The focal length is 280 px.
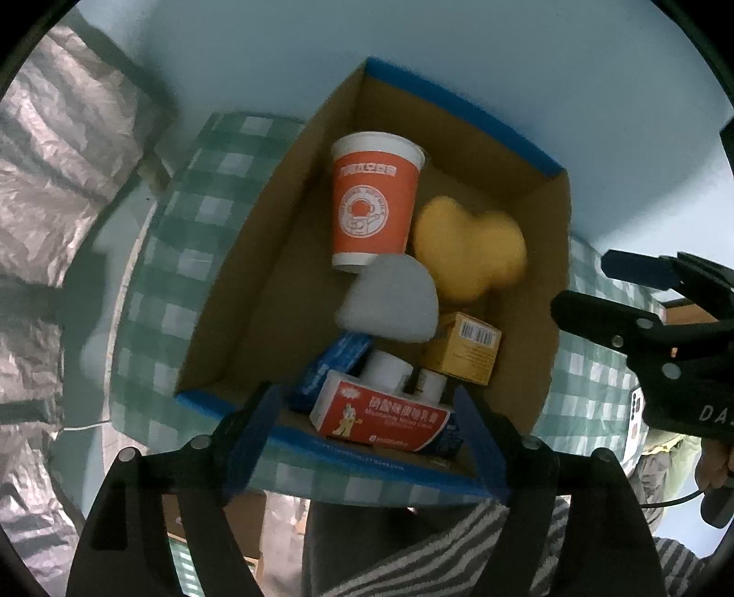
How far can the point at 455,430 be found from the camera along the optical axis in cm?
20.7

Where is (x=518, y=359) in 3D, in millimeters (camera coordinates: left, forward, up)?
(-121, 198, -42)

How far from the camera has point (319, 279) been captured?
0.799 ft

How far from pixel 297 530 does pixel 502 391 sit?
3.452 feet

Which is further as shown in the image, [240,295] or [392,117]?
[392,117]

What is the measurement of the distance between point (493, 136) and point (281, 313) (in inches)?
10.08

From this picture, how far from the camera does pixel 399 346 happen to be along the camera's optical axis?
249mm

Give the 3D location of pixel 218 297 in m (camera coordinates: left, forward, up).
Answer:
(0.080, 0.139, 0.005)

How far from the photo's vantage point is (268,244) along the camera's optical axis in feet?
0.64

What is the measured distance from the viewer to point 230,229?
0.23 metres

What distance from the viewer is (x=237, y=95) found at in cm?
21.8

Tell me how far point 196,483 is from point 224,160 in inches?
11.35

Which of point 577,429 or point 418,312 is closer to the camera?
point 418,312

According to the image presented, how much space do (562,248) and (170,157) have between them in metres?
0.51

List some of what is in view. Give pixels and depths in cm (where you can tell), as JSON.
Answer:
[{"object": "striped sleeve", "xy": [436, 555]}, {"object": "orange paper cup", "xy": [374, 206], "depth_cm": 20.0}, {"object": "blue carton", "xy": [334, 362]}, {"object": "yellow carton", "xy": [464, 348], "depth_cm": 21.6}, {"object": "red-and-white carton", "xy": [380, 418], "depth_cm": 17.5}, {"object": "green checked cloth", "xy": [183, 256], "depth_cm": 21.9}]

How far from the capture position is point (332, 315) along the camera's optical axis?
0.24m

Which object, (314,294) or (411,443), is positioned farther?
(314,294)

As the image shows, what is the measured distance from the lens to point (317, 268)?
24.5cm
